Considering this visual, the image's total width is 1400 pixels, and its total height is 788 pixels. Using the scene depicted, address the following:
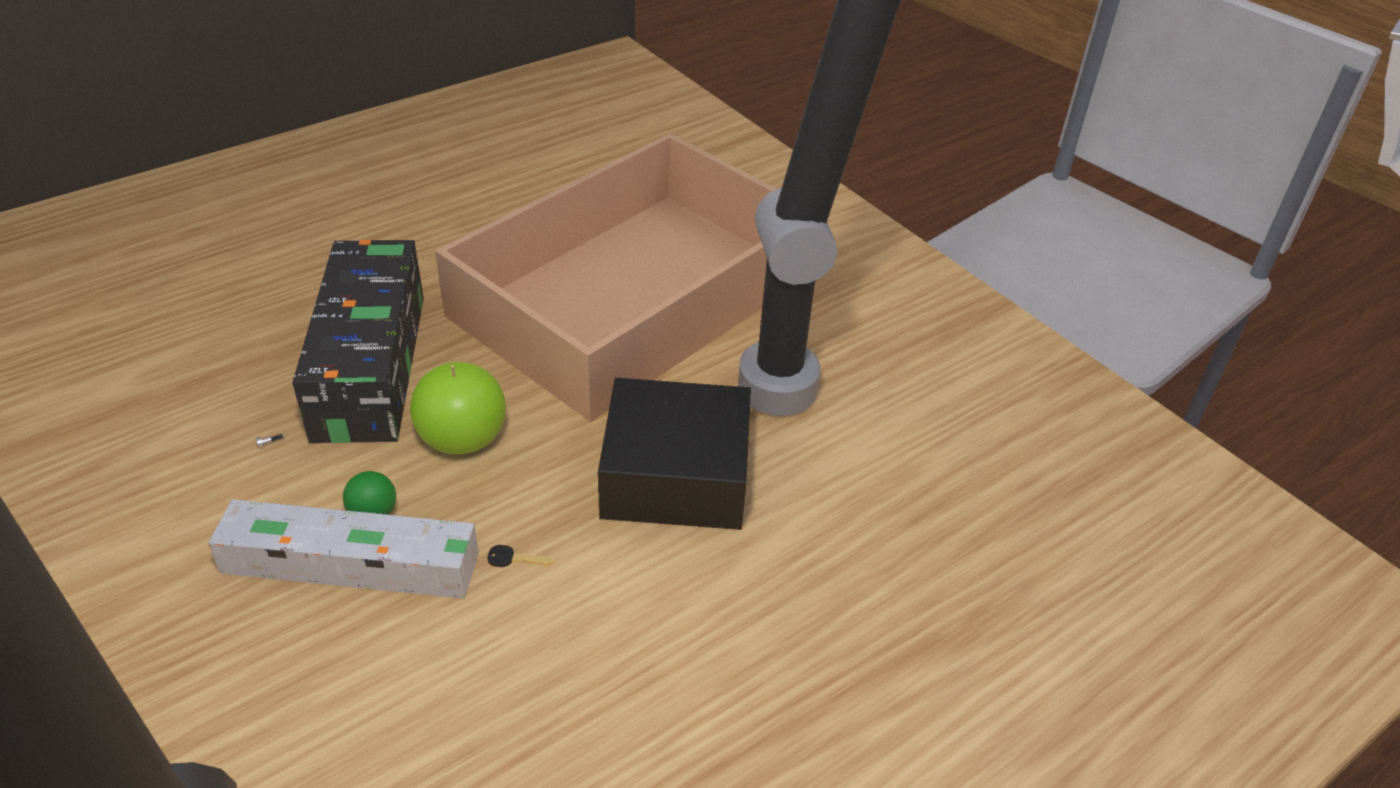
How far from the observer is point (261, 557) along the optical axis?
0.82 m

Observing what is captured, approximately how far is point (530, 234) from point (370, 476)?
32.5cm

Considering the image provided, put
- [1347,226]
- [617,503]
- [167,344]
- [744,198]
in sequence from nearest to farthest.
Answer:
1. [617,503]
2. [167,344]
3. [744,198]
4. [1347,226]

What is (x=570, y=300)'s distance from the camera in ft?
3.57

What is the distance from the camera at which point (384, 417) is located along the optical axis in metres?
0.93

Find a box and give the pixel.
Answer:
(345, 548)

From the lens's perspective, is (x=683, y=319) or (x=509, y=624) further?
(x=683, y=319)

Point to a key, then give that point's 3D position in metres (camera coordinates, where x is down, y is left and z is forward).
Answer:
[509, 557], at (0.123, 0.143, 0.857)

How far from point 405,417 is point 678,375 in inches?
9.41

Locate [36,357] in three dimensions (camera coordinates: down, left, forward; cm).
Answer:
(-3.2, 58.3, 100.4)

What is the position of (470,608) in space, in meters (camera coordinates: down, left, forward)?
(0.155, 0.166, 0.825)

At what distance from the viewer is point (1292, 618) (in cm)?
84.7

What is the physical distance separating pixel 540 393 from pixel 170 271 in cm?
40.4

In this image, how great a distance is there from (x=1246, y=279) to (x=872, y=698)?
4.444 feet

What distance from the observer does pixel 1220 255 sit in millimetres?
1881

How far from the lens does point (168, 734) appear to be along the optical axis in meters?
0.74

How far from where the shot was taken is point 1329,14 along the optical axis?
277.6 cm

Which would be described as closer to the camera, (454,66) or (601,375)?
(601,375)

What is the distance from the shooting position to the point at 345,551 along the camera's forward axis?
813 millimetres
